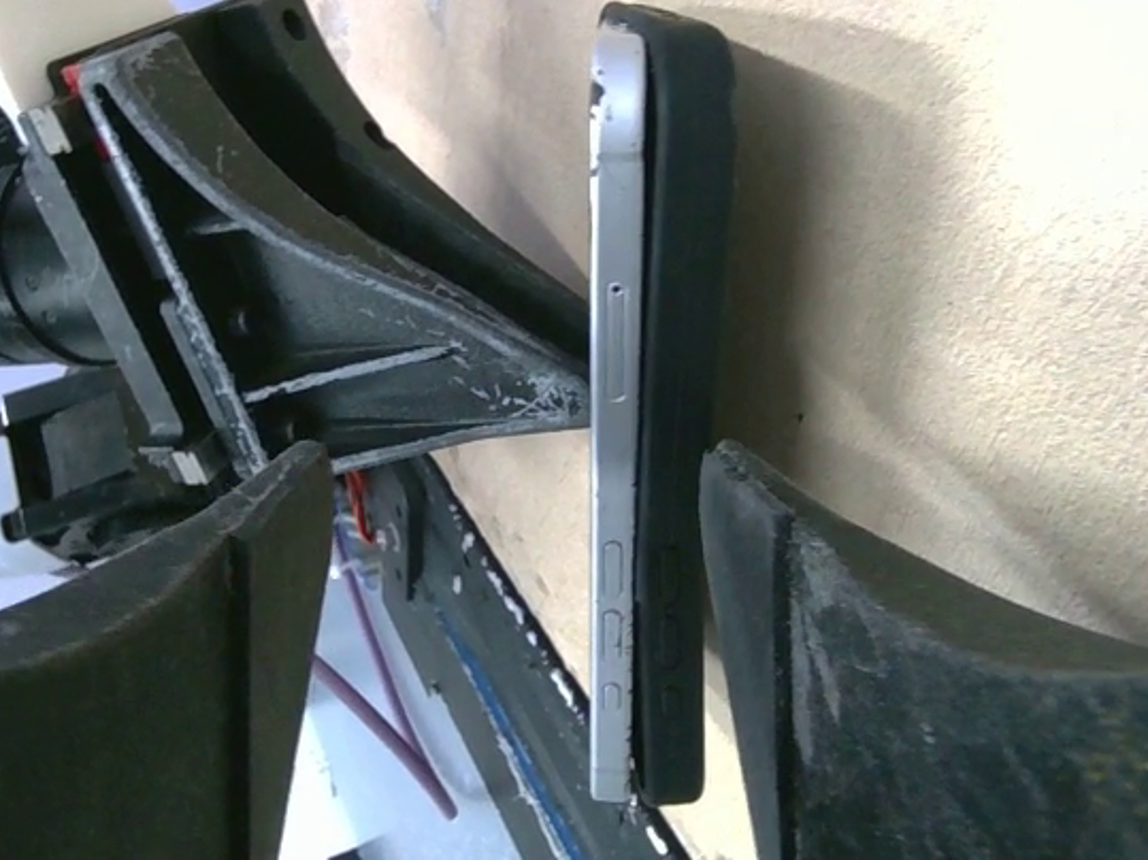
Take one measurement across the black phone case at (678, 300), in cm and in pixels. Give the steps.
Actual size ≈ 13.9 cm
Endpoints: (666, 11), (700, 794)
Size in the image = √((700 - 666)² + (794 - 11)²) = 784 px
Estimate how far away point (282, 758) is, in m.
0.114
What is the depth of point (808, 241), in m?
0.162
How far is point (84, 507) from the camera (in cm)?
37.7
